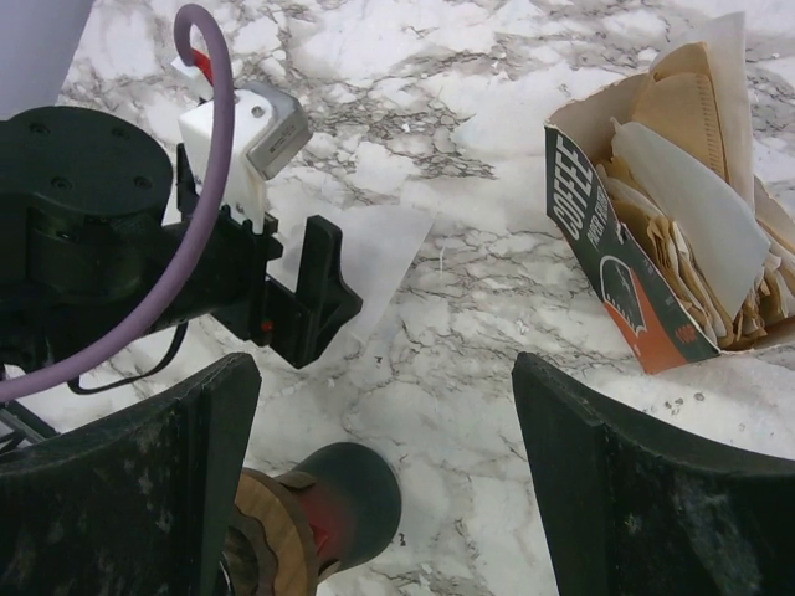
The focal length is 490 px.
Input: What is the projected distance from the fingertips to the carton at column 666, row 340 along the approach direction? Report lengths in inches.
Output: 2.4 in
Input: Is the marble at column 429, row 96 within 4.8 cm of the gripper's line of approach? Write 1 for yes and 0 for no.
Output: 0
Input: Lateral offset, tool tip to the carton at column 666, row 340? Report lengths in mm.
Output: right by 140 mm
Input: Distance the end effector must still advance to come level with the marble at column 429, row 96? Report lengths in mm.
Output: 314 mm
